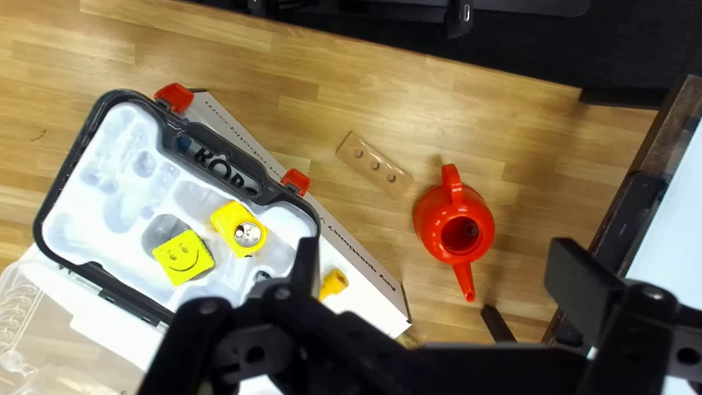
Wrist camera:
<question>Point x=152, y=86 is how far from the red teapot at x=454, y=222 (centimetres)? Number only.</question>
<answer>46.4</answer>
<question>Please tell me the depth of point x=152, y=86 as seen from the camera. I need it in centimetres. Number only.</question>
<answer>59.5</answer>
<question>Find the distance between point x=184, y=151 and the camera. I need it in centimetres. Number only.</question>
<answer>46.9</answer>
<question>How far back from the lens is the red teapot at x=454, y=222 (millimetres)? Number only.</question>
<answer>579</answer>
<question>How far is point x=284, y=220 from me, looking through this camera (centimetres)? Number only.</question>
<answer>47.3</answer>
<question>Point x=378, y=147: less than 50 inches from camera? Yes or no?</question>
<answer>Yes</answer>
